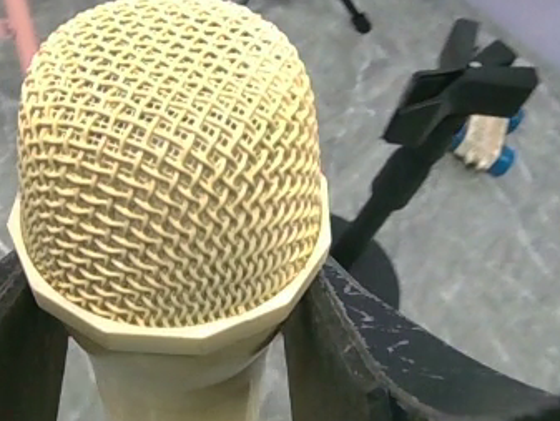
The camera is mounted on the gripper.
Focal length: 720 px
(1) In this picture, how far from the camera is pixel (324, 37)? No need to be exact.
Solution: Pixel (324, 37) sits about 69 cm away.
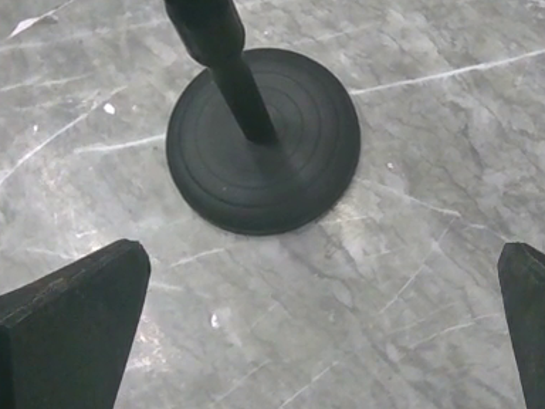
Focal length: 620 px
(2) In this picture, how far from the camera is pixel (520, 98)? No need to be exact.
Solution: Pixel (520, 98) sits about 34 cm away.
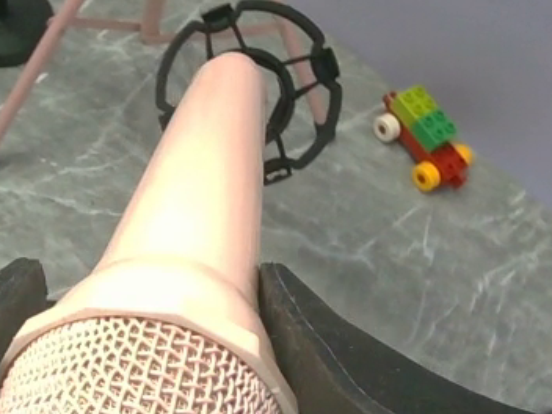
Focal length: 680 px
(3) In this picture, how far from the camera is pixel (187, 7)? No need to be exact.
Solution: Pixel (187, 7) sits about 74 cm away.
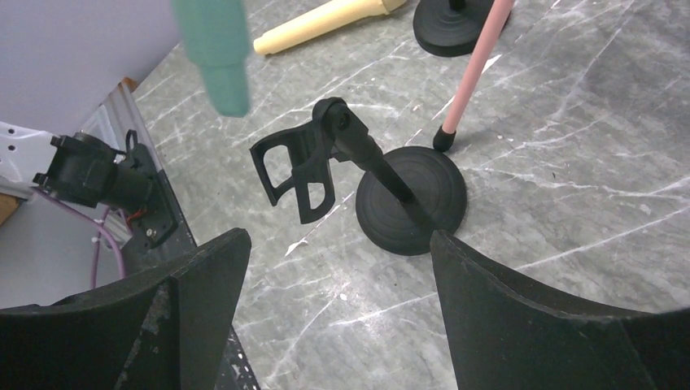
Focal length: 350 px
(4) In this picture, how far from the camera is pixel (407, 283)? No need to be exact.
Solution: Pixel (407, 283) sits about 34 cm away.
